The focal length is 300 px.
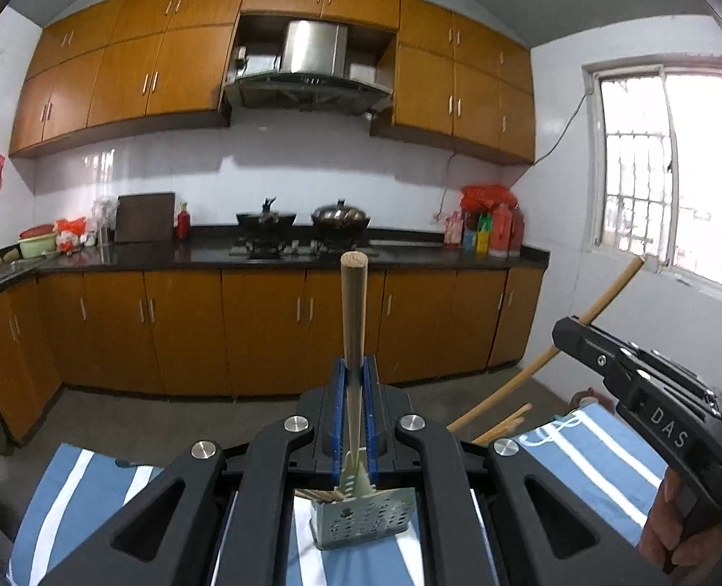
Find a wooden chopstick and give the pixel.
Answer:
(354, 309)

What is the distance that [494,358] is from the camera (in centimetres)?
188.4

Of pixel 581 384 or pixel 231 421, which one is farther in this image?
pixel 581 384

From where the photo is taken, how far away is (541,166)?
67.98 inches

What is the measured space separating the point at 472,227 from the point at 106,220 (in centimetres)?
249.0

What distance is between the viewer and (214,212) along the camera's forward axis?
163.8 cm

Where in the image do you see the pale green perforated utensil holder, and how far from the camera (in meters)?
(363, 521), 0.276 meters

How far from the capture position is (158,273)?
3.679 ft

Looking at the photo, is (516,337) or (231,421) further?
(516,337)

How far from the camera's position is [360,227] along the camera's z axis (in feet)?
5.183

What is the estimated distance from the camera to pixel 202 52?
1.009 m

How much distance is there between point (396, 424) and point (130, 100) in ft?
5.976

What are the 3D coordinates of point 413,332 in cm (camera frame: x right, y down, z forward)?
(28.7, 21.3, 161.0)

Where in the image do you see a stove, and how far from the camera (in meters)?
(291, 249), 1.435 meters

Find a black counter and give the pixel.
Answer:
(404,253)

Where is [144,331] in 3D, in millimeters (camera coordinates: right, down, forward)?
(-1045, 192, 1172)

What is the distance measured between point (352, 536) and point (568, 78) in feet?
8.090

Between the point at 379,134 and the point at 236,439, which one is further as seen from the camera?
the point at 379,134

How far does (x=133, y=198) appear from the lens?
1397mm

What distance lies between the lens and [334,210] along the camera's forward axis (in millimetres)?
1523

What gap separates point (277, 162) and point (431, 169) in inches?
41.56
